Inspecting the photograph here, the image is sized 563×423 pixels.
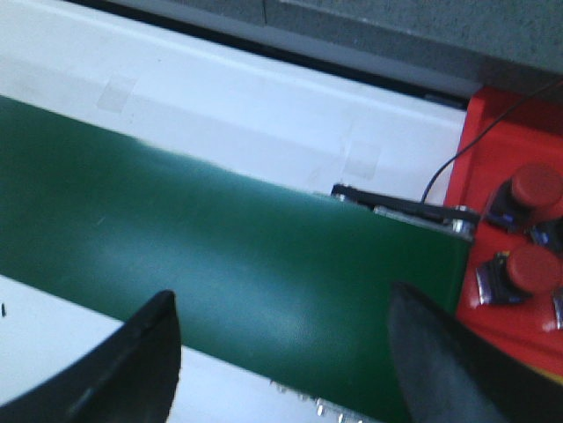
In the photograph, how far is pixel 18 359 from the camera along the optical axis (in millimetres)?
386

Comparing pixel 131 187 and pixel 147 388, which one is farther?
pixel 131 187

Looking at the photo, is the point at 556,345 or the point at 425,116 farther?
the point at 425,116

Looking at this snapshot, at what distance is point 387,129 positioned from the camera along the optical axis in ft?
1.462

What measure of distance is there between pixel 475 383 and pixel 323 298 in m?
0.258

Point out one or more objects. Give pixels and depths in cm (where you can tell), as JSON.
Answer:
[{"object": "black wire", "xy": [479, 137]}, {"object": "green conveyor belt", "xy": [219, 256], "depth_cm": 33.8}]

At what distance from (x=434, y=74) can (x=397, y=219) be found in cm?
17.3

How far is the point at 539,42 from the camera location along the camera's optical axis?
14.29 inches

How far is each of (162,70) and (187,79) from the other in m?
0.032

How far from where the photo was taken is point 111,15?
0.514 meters

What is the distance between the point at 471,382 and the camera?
70 mm

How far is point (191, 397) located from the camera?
0.370m

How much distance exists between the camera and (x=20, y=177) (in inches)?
14.56

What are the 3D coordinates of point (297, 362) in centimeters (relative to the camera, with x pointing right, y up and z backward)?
(1.4, -11.4, -30.8)

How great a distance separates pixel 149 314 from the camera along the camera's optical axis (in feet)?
0.319

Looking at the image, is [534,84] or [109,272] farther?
[534,84]

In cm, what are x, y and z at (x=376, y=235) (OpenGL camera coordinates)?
(7.6, -2.7, -33.6)

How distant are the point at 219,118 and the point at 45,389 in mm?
406
